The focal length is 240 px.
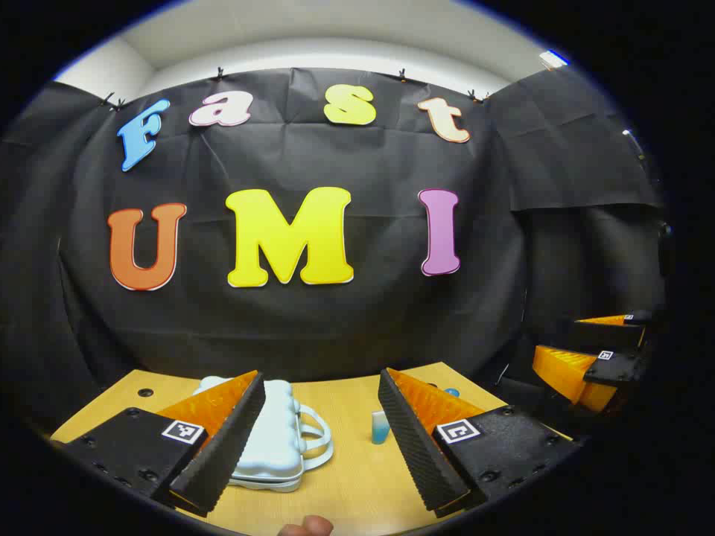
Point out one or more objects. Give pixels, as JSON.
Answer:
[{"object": "counter", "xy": [360, 476]}]

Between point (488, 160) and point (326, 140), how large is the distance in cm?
59.6

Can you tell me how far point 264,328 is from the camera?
0.550 m

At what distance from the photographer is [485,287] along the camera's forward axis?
689 millimetres

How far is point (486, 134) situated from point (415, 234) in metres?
0.624

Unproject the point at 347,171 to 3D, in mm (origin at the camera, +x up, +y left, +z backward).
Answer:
(302, 21, -604)

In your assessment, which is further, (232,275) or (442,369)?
(442,369)

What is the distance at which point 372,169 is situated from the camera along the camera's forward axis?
620 millimetres

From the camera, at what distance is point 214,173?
524 mm

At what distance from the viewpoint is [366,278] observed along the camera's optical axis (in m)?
0.605

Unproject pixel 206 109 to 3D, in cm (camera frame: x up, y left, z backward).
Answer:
(61.7, 47.6, -49.1)

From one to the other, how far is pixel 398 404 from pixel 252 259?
53.6 centimetres

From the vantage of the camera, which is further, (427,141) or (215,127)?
(427,141)

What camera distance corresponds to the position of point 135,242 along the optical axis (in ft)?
1.509

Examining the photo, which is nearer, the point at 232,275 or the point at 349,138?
the point at 232,275

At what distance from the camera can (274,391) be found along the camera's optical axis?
33.9cm

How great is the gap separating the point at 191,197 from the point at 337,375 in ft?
2.325

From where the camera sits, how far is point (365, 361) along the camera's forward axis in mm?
625
